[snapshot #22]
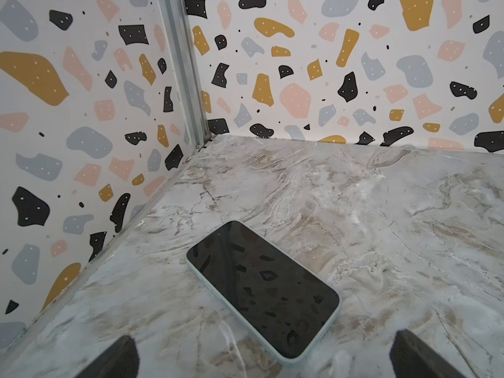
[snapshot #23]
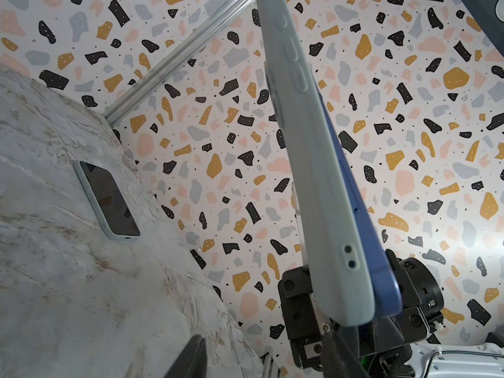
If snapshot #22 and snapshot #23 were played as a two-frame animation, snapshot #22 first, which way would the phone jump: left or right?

Left

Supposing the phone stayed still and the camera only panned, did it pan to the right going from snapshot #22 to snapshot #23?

Yes

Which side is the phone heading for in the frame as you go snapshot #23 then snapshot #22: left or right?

Right

